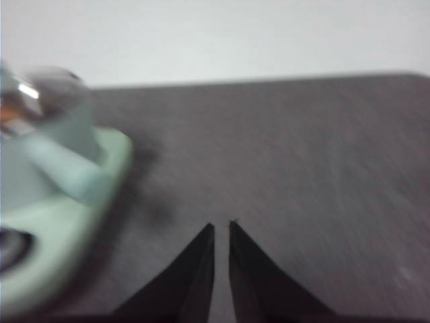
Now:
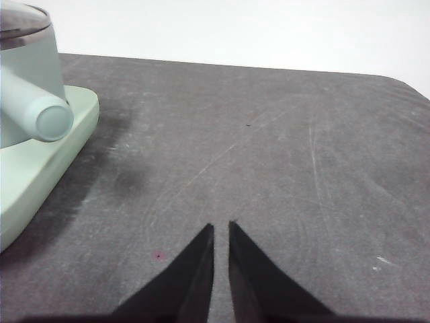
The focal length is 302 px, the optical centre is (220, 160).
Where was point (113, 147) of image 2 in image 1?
[147, 182]
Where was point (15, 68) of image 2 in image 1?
[56, 133]
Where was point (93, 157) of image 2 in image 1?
[130, 195]
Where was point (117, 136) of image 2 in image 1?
[149, 169]
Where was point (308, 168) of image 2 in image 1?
[329, 182]
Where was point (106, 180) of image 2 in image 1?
[141, 213]
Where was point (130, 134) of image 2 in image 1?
[160, 167]
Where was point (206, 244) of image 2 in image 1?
on the gripper
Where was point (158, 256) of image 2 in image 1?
hidden
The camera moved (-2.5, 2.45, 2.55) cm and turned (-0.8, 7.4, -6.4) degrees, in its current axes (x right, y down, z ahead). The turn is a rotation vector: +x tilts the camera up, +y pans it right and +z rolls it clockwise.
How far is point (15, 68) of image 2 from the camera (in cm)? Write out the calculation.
Same point in image 1: (56, 133)
Lens distortion: small
Corrected for the turn = (56, 133) rotated by (0.8, -7.4, 6.4) degrees = (6, 104)
Disparity in y = 104 − 68 = 36 px
Pixels from centre = 104 − 160 = -56 px
Depth = (focal length × move down − pixels from centre × move ahead) / disparity = (302 × 2.45 − (-56) × 2.55) / 36 = (739.9 − (-142.8)) / 36 = 882.7 / 36 = 24.5 cm
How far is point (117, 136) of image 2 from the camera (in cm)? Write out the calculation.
Same point in image 1: (149, 169)
Lens distortion: small
Corrected for the turn = (149, 169) rotated by (0.8, -7.4, 6.4) degrees = (106, 155)
Disparity in y = 155 − 136 = 19 px
Pixels from centre = 155 − 160 = -5 px
Depth = (focal length × move down − pixels from centre × move ahead) / disparity = (302 × 2.45 − (-5) × 2.55) / 19 = (739.9 − (-12.75)) / 19 = 752.65 / 19 = 39.6 cm
